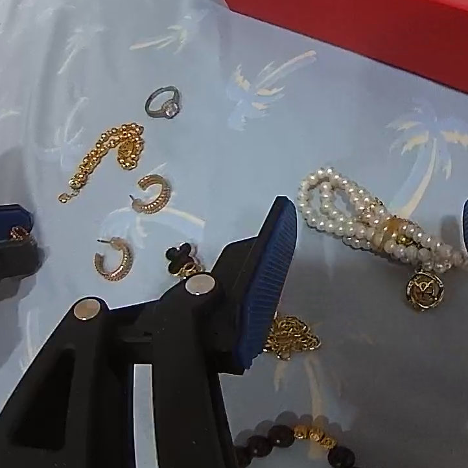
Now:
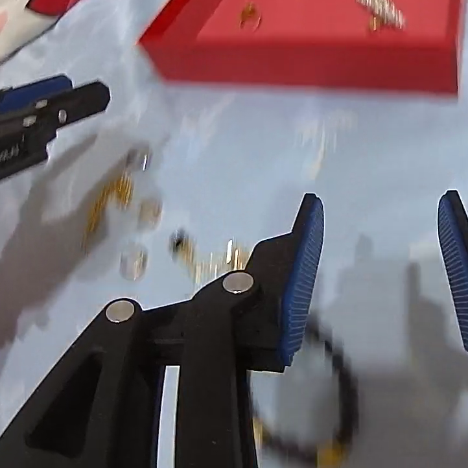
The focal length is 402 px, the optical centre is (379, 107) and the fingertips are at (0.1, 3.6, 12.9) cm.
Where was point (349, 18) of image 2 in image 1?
out of view
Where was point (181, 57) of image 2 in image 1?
out of view
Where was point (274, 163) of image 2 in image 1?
[348, 163]
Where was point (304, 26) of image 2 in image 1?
out of view
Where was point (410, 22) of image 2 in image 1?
out of view
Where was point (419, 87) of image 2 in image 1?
out of view
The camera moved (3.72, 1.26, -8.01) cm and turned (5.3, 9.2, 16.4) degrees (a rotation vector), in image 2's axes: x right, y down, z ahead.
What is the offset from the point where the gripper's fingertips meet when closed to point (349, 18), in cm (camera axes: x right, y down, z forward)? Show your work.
In image 1: out of view, so can't triangulate
Depth ≈ 31.6 cm
Right of the camera ≈ -2.5 cm
Down from the camera ≈ -7.1 cm
From the fingertips = (right, down, depth) − fingertips = (-2.5, -7.1, 31.6) − (0.1, 3.6, 12.9) = (-2.6, -10.7, 18.7) cm
Is that point where the fingertips would close? no
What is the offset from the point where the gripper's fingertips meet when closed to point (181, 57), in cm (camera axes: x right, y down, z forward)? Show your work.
In image 1: out of view, so can't triangulate
Depth ≈ 27.0 cm
Right of the camera ≈ -14.7 cm
Down from the camera ≈ -3.7 cm
From the fingertips = (right, down, depth) − fingertips = (-14.7, -3.7, 27.0) − (0.1, 3.6, 12.9) = (-14.8, -7.3, 14.1) cm
Is that point where the fingertips would close? no
